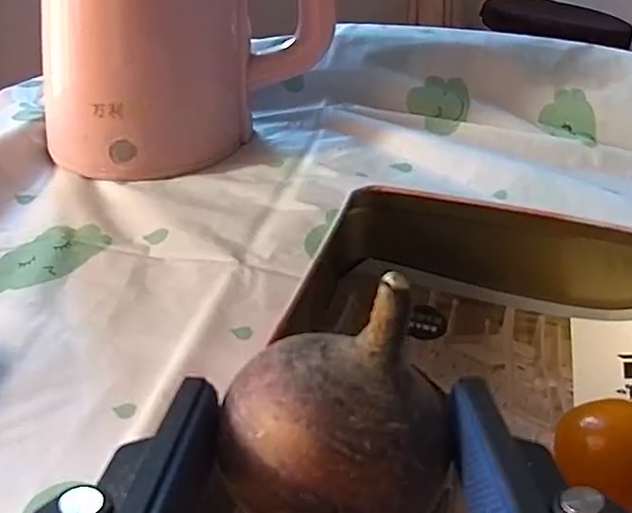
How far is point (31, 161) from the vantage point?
1.112ft

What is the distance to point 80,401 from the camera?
19.1cm

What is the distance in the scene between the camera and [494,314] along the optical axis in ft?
0.755

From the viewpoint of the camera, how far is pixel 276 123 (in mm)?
400

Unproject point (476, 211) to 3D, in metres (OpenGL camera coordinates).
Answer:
(0.063, 0.018, -0.220)

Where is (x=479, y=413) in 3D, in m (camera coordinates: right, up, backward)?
(0.030, -0.029, -0.101)

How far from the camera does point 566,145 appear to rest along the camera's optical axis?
1.165ft

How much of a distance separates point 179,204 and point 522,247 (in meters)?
0.180

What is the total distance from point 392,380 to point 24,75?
1.073 meters

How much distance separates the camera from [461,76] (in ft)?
1.302

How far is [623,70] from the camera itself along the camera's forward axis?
38.6cm

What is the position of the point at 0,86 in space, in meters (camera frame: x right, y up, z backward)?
(-0.572, 0.304, -0.897)

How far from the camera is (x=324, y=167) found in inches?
13.40

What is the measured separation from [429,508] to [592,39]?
2.066 m

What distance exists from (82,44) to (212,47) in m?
0.077

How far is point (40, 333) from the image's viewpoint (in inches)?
8.63

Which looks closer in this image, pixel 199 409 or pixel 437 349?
pixel 199 409

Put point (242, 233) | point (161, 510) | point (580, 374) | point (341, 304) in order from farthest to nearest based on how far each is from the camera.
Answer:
point (242, 233) → point (341, 304) → point (580, 374) → point (161, 510)

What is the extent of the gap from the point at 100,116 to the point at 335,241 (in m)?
0.183

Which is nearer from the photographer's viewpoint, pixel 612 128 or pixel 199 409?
pixel 199 409

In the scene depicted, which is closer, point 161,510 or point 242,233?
point 161,510

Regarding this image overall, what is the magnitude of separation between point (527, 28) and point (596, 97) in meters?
1.694

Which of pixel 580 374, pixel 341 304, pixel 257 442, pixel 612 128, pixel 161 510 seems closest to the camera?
pixel 161 510
